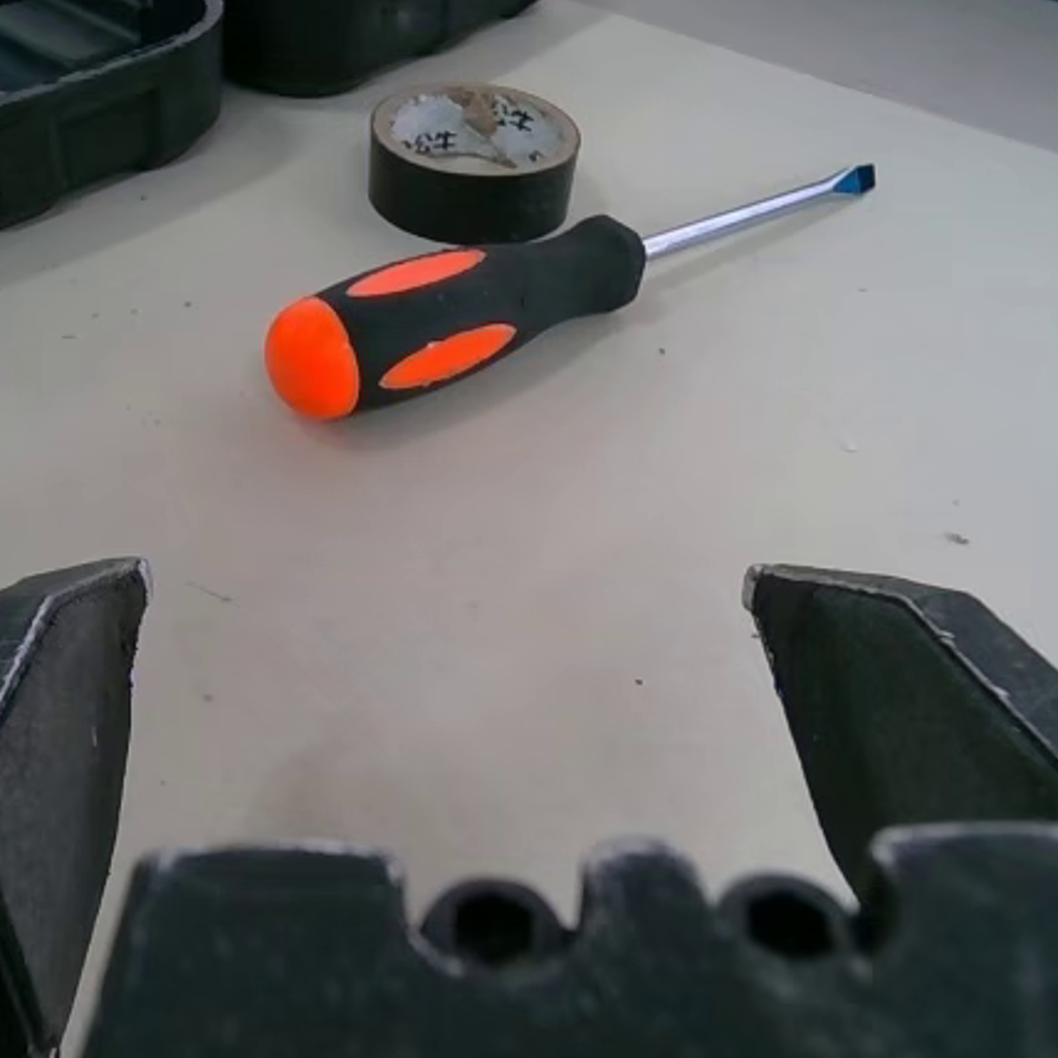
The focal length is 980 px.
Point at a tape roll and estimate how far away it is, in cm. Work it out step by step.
Pixel: (473, 161)
Endpoints: (369, 164), (574, 164)
Apparent size = 574 - 369 = 205 px
Physical size ≈ 4.8 cm
Distance = focal length × physical size / apparent size = 980 × 4.8 / 205 = 22.9 cm
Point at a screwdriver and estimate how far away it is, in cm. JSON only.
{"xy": [401, 332], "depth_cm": 17.2}
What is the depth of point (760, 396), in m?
0.201
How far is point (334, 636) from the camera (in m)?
0.151
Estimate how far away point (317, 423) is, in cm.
18.8
